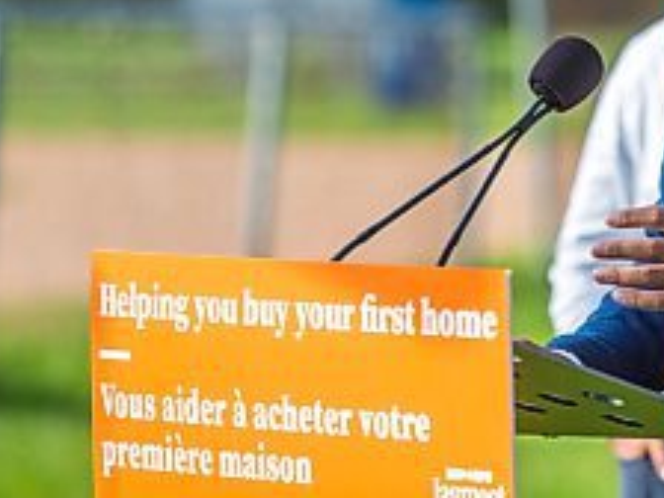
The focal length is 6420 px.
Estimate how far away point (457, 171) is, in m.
6.94
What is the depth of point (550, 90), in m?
7.13
